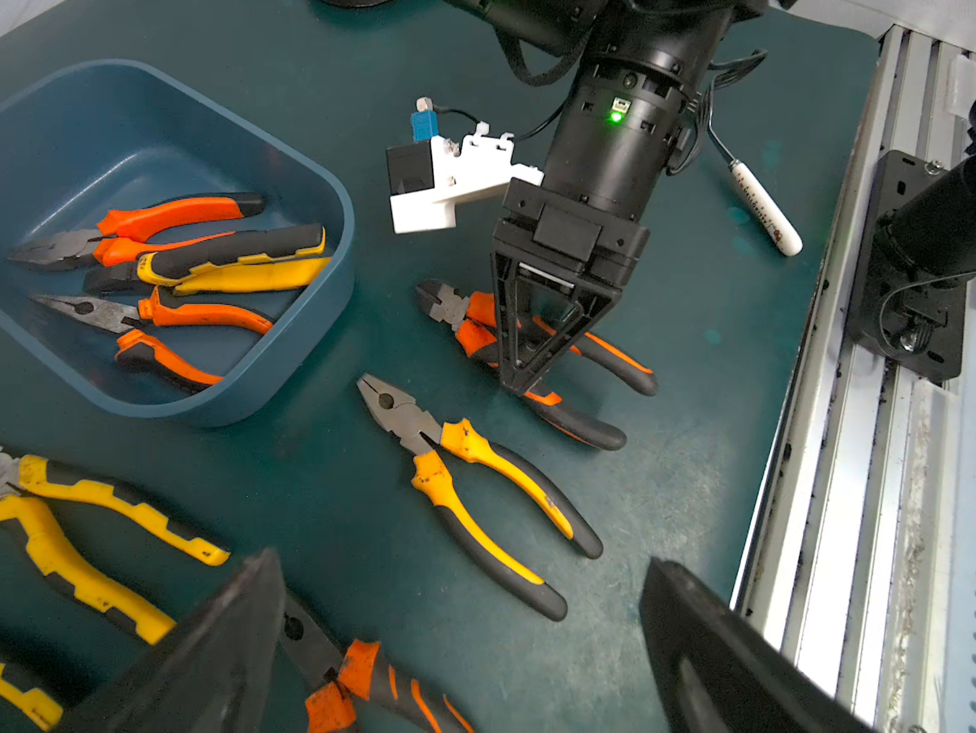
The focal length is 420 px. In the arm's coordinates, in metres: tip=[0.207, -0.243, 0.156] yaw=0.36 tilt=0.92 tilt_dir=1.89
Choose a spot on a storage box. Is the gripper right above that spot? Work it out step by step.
Storage box: at (68, 116)
Where the gripper would land: (451, 573)
Error right in the picture ≈ -0.266 m
Error up in the picture ≈ 0.264 m
Picture right, in the arm's axes = (cos(yaw), sin(yaw)) = (cos(0.36), sin(0.36)) = (0.936, 0.352)
Picture up, in the arm's axes = (-sin(yaw), cos(yaw)) = (-0.352, 0.936)
Move = error right × picture right + error up × picture up = -0.266 × (0.936, 0.352) + 0.264 × (-0.352, 0.936) = (-0.342, 0.153) m
New position = tip + move = (0.207, -0.243) + (-0.342, 0.153) = (-0.135, -0.090) m
Length of the move = √((-0.342)² + 0.153²) = 0.375 m
Lined up (within 0.02 m)? 0.375 ≥ 0.02, so no
